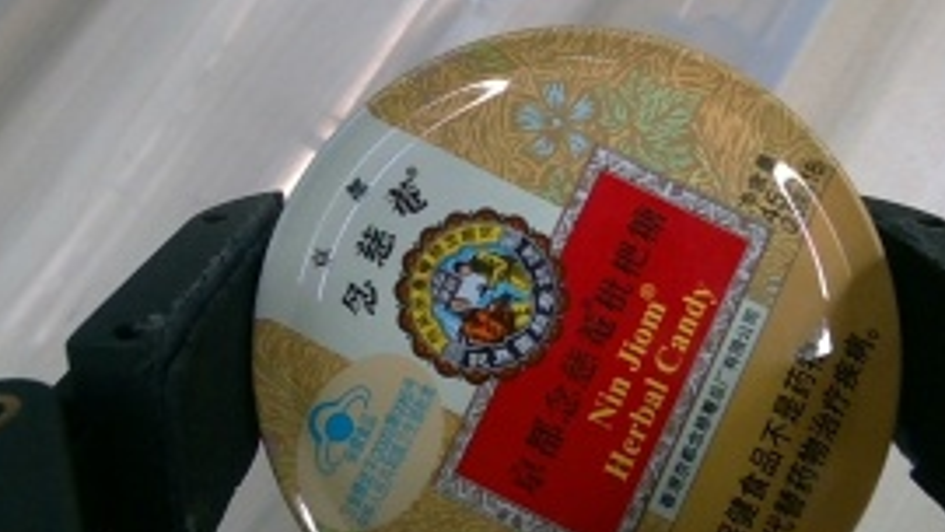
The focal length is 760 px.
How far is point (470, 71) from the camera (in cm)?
8.1
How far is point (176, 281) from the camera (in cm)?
7.5
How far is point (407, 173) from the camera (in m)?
0.080
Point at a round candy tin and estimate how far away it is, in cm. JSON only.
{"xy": [579, 369], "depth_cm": 7.8}
